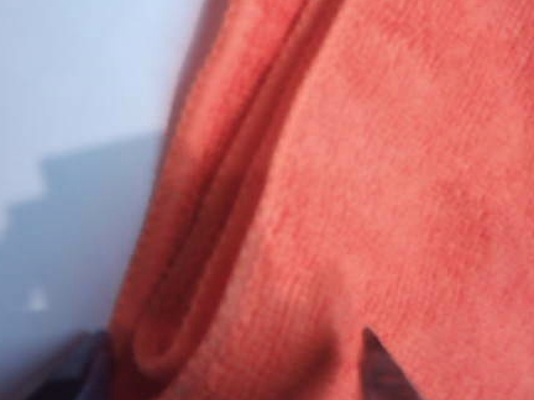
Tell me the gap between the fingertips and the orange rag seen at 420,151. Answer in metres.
0.061 m
